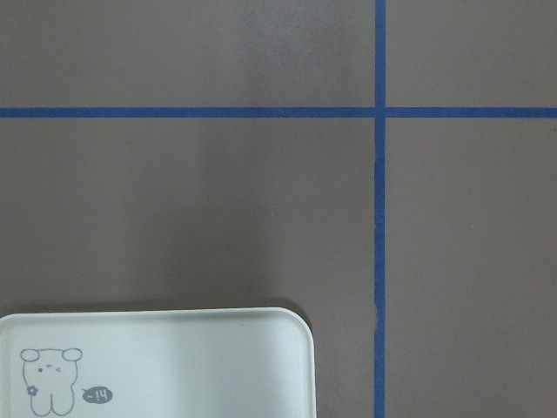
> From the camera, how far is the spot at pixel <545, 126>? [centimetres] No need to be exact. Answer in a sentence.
The z-distance from the camera to the spot at pixel <545, 126> is 38 cm.
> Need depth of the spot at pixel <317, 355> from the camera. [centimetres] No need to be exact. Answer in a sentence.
Looking through the camera, the spot at pixel <317, 355> is about 38 cm away.
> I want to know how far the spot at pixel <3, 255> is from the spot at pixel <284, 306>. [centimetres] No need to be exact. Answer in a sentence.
Taking depth into account, the spot at pixel <3, 255> and the spot at pixel <284, 306> are 28 cm apart.
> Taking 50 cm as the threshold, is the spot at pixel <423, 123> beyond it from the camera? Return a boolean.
False
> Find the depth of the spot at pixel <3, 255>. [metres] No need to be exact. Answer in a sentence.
From the lens, the spot at pixel <3, 255> is about 0.39 m away.
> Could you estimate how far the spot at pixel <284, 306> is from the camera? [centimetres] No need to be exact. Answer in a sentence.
The distance from the camera to the spot at pixel <284, 306> is 38 cm.
